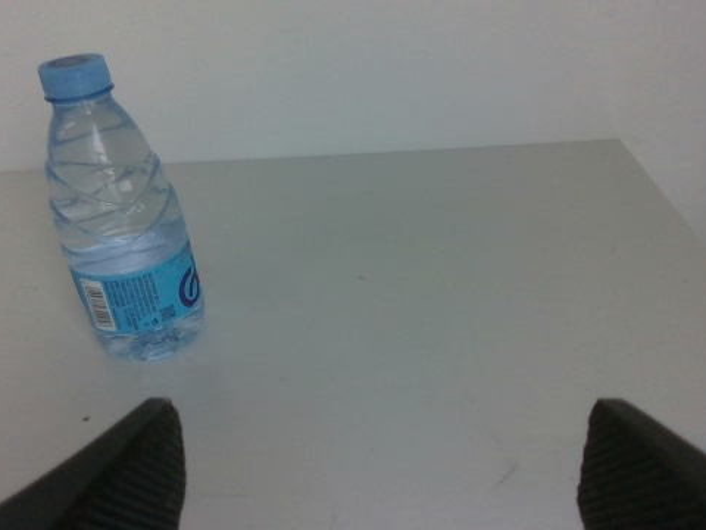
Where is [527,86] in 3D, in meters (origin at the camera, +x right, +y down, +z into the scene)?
(0.157, -0.161, 0.603)

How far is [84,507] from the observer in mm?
81

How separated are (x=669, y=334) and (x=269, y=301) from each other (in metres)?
0.238

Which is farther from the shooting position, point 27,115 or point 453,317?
point 27,115

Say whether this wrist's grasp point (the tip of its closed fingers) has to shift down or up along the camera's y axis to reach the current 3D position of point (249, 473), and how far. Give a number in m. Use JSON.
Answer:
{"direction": "down", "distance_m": 0.063}

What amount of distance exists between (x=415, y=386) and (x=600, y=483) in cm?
24.1

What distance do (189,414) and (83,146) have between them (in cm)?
14.4

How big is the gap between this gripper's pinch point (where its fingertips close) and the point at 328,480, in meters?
0.190

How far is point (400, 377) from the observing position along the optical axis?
0.357 m

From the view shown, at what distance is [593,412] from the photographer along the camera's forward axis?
4.51 inches

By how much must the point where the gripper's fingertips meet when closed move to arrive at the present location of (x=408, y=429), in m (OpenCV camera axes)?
(0.022, 0.047, 0.204)

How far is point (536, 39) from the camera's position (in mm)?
581

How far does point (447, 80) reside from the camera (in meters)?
0.598

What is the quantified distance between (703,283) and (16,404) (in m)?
0.409

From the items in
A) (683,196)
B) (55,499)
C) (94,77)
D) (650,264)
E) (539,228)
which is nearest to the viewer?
(55,499)

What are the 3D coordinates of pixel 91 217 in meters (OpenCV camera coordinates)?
(-0.132, -0.024, 0.334)

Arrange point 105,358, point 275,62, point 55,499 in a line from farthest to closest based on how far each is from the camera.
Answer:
point 275,62 → point 105,358 → point 55,499

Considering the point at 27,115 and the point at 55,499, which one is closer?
the point at 55,499

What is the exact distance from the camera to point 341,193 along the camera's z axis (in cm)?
57.4

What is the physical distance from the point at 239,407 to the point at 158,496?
0.245 m

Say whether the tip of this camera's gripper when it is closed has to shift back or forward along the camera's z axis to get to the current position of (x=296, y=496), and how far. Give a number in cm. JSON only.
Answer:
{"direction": "forward", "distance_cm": 17.1}

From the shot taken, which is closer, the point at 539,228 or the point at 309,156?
the point at 539,228

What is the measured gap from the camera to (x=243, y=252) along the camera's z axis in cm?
49.4

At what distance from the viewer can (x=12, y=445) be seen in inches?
13.01

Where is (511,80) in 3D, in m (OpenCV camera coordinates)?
(0.141, -0.165, 0.600)

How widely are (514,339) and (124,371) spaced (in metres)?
0.222

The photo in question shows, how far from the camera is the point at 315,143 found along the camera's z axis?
2.053 feet
